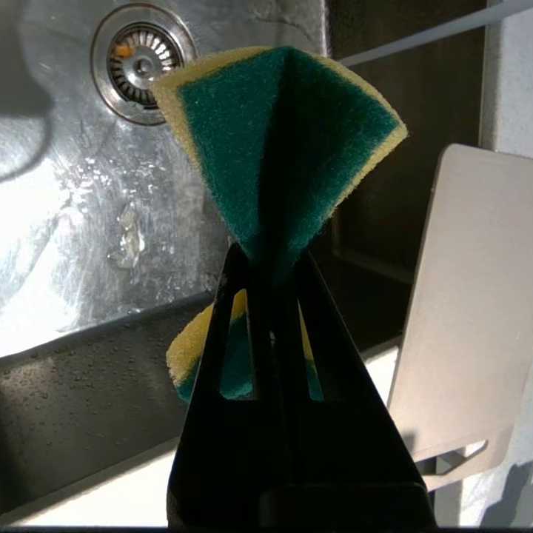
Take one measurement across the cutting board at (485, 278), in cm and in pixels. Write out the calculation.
Physical span: about 37.0 cm
Edge pixels: (437, 489), (514, 155)
Span in the image = sqrt((514 - 437)^2 + (489 - 155)^2) = 343 px
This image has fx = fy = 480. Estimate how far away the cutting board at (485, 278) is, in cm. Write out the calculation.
Depth = focal length * physical span / span in the image = 480 * 37.0 / 343 = 51.8 cm
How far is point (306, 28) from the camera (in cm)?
57.9
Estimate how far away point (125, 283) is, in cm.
53.5
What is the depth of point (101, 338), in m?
0.518
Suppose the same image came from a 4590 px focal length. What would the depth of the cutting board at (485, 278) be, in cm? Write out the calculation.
Depth = focal length * physical span / span in the image = 4590 * 37.0 / 343 = 495.1 cm
